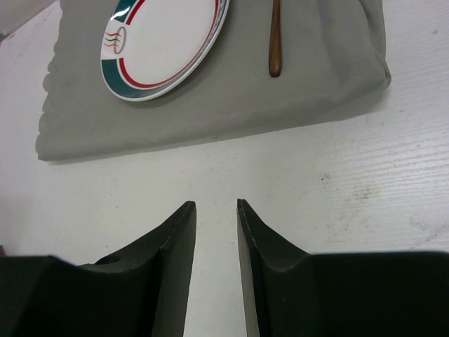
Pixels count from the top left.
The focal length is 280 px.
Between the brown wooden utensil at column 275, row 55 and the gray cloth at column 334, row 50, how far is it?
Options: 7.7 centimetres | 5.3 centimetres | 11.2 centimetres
5.3 centimetres
